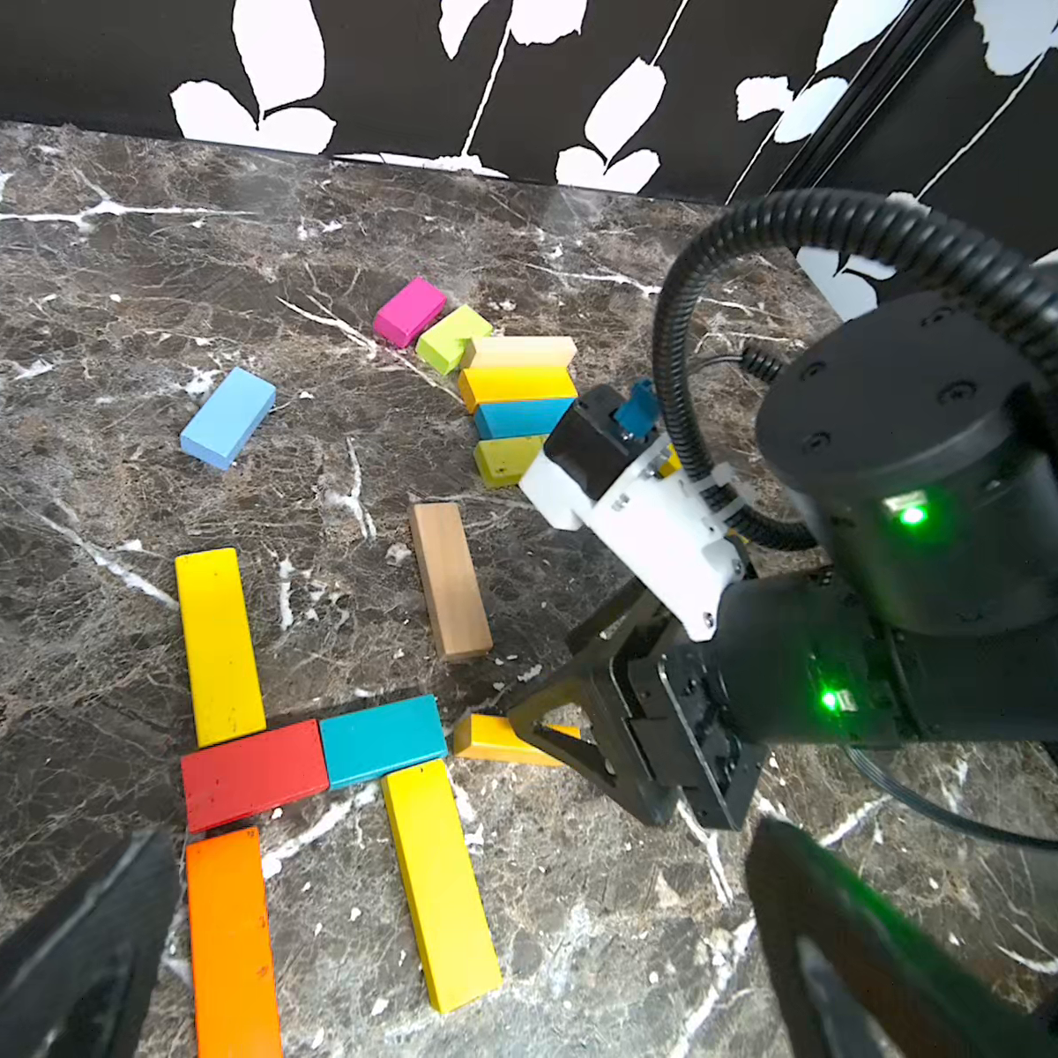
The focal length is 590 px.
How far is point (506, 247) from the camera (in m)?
0.56
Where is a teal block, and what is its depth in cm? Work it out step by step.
Location: (383, 740)
Edge pixels: (324, 756), (441, 726)
Apparent span = √((441 - 324)² + (756 - 726)²) = 121 px
True span ≈ 5.8 cm
Depth = focal length · true span / apparent span = 590 · 5.8 / 121 = 28.3 cm
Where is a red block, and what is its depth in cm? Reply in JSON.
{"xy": [265, 769], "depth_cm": 26.7}
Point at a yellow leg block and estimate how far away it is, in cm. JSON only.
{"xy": [482, 740], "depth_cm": 29.1}
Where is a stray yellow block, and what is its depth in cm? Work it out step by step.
Location: (447, 912)
Edge pixels: (406, 895), (475, 879)
Apparent span = √((475 - 406)² + (895 - 879)²) = 71 px
True span ≈ 3.2 cm
Depth = focal length · true span / apparent span = 590 · 3.2 / 71 = 26.6 cm
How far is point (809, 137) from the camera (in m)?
0.75
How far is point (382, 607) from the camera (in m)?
0.34
